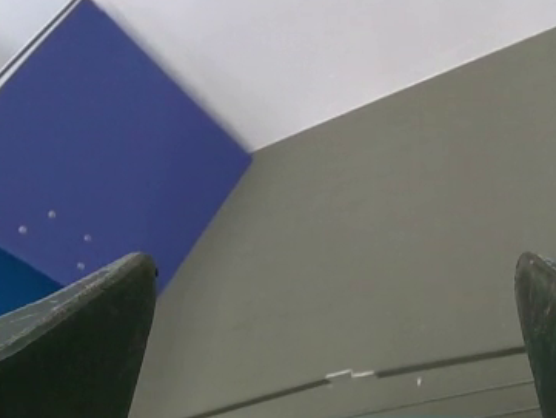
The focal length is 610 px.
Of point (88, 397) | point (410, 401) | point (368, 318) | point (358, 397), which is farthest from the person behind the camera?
point (368, 318)

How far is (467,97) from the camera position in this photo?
0.69m

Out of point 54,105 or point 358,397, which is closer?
point 358,397

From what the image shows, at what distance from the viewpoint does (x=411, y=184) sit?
66.8 centimetres

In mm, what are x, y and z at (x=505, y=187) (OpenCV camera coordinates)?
(230, -22, 586)

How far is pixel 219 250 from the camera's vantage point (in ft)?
2.67

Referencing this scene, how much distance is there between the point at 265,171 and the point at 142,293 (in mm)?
716

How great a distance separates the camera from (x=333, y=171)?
2.513 feet

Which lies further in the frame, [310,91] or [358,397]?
[310,91]

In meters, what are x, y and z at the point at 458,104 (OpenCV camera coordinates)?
(0.215, -0.125, 0.697)

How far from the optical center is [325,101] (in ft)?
2.67

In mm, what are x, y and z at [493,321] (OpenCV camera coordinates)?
(188, 98, 513)

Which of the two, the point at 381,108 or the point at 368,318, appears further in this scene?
the point at 381,108

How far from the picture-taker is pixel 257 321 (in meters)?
0.69

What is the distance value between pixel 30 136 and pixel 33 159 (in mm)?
26

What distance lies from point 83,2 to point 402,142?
0.41 metres

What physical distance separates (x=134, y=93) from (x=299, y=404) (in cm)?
42.5

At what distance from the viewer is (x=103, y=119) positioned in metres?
0.75

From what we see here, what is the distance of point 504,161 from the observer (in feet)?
1.99

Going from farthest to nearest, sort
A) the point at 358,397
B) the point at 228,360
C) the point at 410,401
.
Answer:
1. the point at 228,360
2. the point at 358,397
3. the point at 410,401

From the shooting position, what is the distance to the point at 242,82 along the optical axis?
2.655ft

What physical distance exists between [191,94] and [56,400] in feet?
2.48

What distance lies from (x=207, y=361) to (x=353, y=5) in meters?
0.44
